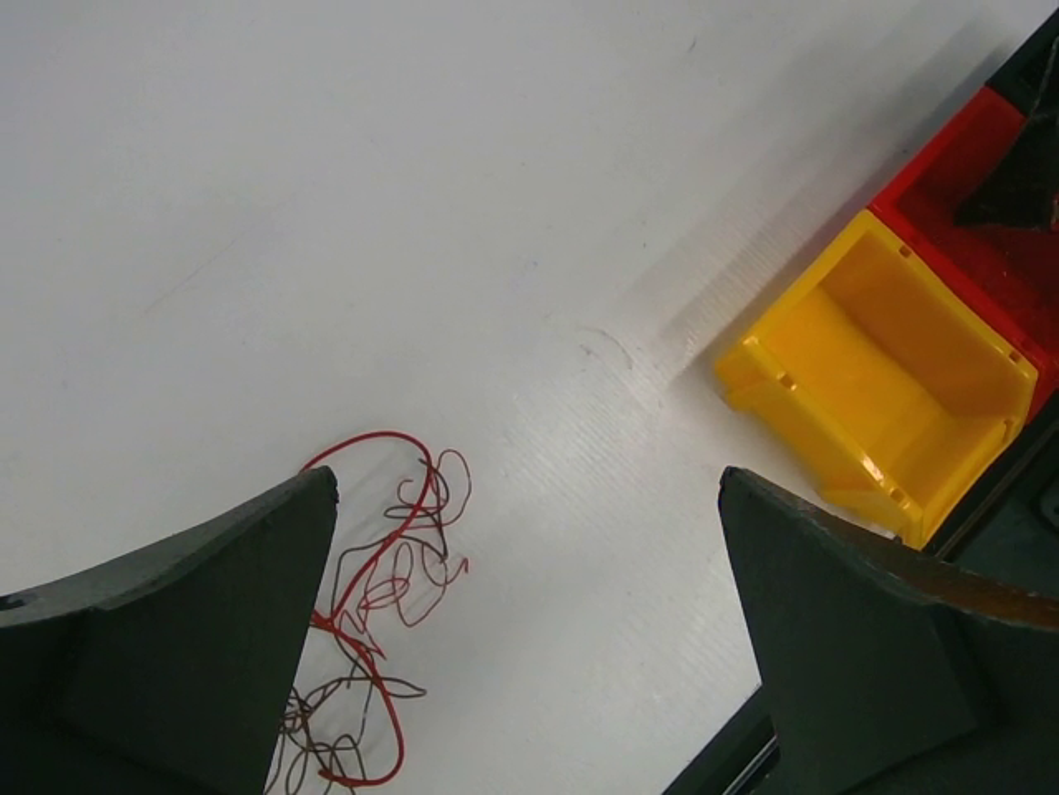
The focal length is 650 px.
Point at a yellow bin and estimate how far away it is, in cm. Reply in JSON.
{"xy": [887, 385], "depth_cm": 44.7}
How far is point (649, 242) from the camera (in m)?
0.450
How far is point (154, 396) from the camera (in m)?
0.407
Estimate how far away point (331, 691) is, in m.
0.391
